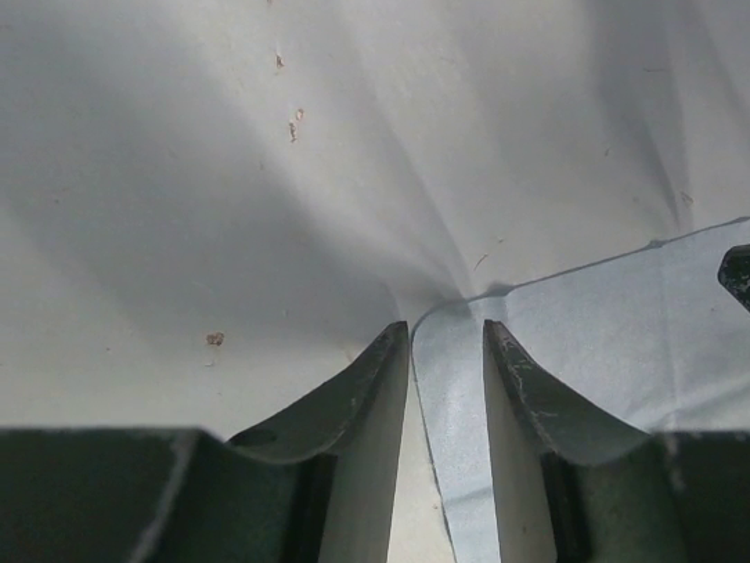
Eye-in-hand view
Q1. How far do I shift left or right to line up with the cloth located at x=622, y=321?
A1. 58 millimetres right

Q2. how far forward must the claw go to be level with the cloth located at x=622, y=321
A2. ~13 millimetres

